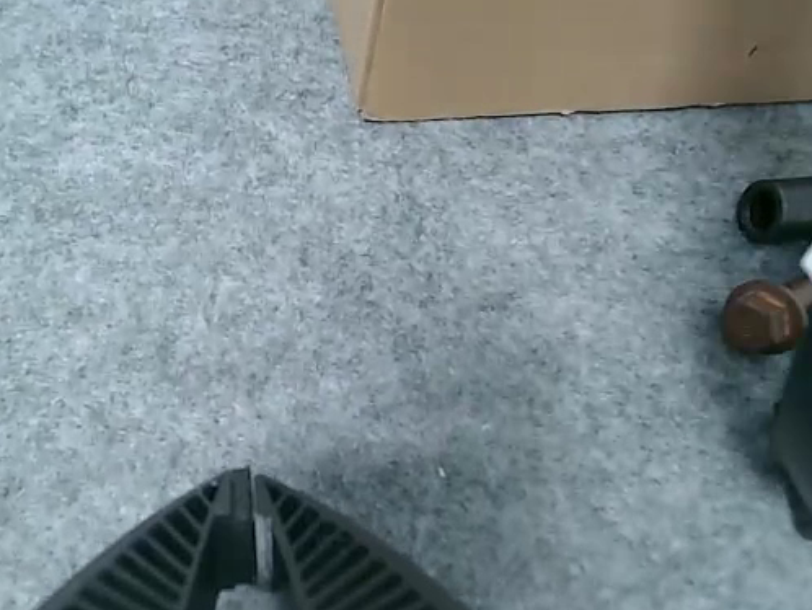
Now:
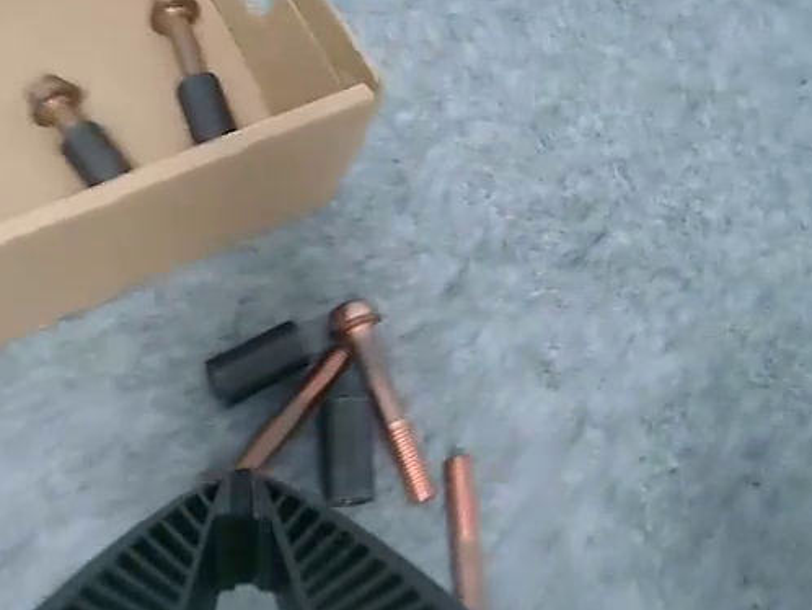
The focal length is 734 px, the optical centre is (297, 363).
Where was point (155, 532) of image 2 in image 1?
on the gripper
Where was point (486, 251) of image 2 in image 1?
out of view
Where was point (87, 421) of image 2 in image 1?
[594, 210]
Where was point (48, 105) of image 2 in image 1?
out of view
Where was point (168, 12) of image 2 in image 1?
out of view
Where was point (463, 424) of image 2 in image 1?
out of view
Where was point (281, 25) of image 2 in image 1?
out of view
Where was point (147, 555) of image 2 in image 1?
on the gripper
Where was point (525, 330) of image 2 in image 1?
out of view
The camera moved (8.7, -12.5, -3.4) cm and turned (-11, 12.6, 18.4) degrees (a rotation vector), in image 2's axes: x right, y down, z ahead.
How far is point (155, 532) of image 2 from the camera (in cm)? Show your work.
Match in image 1: it moves with the camera, so can't triangulate
Estimated depth ≈ 11.4 cm
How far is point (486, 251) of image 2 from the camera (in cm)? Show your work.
Match in image 1: out of view, so can't triangulate
Estimated depth ≈ 29.8 cm
